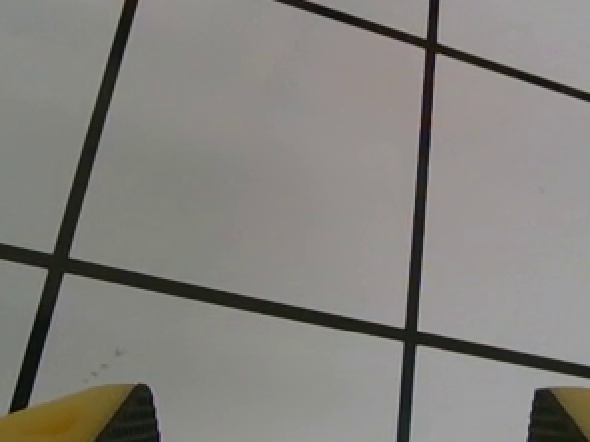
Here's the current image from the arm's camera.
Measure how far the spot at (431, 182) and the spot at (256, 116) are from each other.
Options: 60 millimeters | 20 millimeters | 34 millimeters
60 millimeters
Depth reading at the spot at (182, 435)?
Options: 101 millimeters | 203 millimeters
203 millimeters
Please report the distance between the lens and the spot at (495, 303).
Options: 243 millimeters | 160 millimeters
243 millimeters
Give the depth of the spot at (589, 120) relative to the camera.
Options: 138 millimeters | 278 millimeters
278 millimeters
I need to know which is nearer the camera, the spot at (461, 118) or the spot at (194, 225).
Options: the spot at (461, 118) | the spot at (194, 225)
the spot at (194, 225)
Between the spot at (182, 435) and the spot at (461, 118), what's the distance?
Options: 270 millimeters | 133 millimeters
133 millimeters
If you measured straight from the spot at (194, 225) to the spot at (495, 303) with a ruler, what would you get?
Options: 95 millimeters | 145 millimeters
95 millimeters
